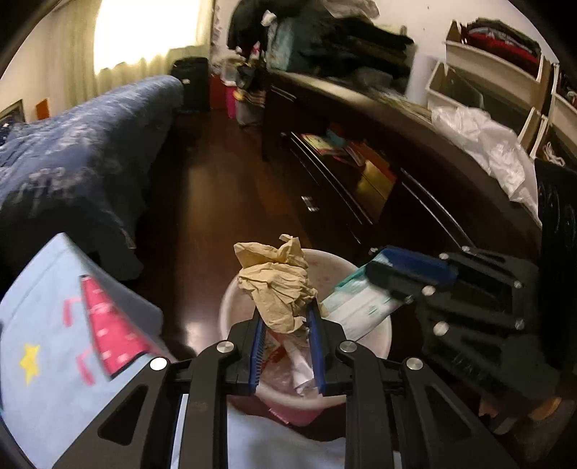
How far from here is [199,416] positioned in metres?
0.043

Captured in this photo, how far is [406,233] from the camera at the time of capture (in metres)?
0.391

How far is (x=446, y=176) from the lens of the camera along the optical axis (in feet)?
0.891

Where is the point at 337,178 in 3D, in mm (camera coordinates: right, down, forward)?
(156, -207, 624)

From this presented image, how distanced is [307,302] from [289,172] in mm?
932

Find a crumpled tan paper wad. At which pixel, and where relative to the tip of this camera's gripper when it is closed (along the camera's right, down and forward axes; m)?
(278, 281), offset (-0.003, -0.018, -0.023)

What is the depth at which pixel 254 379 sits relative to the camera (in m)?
0.070

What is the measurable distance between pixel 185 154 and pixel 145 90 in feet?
2.530

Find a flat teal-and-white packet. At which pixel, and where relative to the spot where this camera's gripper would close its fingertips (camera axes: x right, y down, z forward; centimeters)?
(361, 303), offset (5.1, 0.2, 0.9)

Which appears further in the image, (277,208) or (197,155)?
(197,155)

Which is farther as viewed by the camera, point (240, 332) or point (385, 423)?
point (240, 332)

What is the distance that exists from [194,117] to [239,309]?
2556mm

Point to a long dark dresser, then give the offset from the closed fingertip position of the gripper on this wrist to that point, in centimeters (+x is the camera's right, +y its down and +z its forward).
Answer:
[361, 173], offset (25.3, -28.1, 54.3)

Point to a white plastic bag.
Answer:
(483,144)

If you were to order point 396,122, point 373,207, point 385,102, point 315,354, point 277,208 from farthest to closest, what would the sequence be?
point 277,208 > point 373,207 > point 385,102 > point 396,122 > point 315,354

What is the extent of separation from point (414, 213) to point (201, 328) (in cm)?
65.8

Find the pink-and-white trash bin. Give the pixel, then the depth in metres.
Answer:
(379, 343), 0.250 metres

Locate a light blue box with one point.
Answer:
(47, 325)

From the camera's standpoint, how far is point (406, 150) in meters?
0.340

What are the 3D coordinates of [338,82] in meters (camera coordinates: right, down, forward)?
(0.169, -0.520, 0.534)

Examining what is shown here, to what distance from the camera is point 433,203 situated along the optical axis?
1.030 feet

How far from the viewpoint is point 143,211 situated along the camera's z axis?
71.4 centimetres

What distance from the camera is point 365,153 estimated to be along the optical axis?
561 mm
